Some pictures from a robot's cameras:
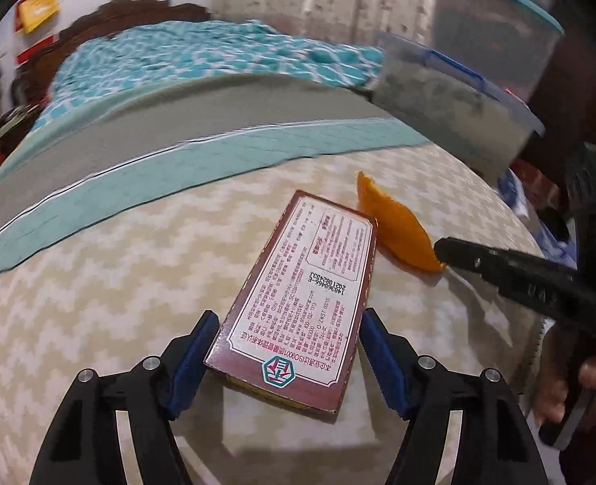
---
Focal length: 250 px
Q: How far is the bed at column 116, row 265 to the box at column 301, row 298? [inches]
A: 4.8 inches.
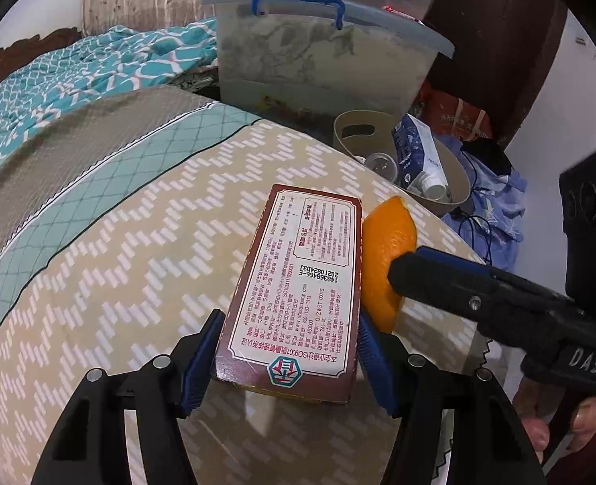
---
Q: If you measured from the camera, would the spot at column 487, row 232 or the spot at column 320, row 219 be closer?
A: The spot at column 320, row 219.
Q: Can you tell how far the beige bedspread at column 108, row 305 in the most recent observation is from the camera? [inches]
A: 4.4 inches.
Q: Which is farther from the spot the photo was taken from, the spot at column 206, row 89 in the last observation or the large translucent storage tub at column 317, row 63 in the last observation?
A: The spot at column 206, row 89 in the last observation.
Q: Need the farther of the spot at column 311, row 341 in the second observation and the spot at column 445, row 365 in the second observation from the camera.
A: The spot at column 445, row 365 in the second observation.
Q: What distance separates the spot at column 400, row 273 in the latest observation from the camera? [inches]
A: 3.9 inches.
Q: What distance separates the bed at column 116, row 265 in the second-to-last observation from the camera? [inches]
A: 5.1 inches.
